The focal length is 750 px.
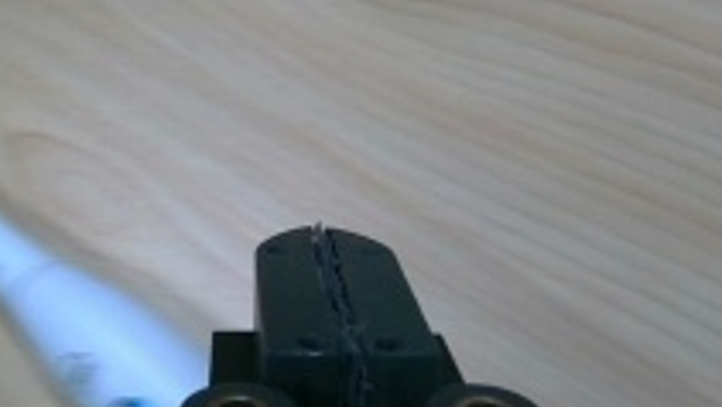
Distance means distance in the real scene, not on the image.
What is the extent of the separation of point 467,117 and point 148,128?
0.077 m

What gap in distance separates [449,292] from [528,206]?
0.027 meters

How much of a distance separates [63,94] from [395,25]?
0.292 ft

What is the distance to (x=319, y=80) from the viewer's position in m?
0.188

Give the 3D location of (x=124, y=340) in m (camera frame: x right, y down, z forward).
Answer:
(-0.049, 0.029, 0.149)

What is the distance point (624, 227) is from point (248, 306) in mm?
79

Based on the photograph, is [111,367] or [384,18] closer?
[111,367]

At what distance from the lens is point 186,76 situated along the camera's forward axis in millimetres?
192

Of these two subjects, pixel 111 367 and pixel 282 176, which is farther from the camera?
pixel 282 176

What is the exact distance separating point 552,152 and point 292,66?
2.62 inches

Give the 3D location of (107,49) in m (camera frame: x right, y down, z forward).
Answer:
(-0.070, -0.042, 0.199)

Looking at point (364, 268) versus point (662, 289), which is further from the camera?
point (662, 289)

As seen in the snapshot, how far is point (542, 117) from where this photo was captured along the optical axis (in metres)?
0.178

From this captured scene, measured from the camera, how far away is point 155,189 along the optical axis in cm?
17.3

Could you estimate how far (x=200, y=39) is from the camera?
0.651ft

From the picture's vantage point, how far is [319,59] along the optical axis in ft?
0.629

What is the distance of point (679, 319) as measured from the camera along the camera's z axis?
0.492 feet

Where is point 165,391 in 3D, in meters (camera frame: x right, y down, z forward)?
(-0.037, 0.036, 0.137)

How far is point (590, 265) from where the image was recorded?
6.19 inches

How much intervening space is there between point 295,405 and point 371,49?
0.422 ft

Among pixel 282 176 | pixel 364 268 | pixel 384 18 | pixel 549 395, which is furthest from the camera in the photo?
pixel 384 18

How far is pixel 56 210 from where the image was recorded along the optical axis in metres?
0.171

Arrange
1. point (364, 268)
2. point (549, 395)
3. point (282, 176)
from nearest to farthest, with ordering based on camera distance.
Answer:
point (364, 268) < point (549, 395) < point (282, 176)
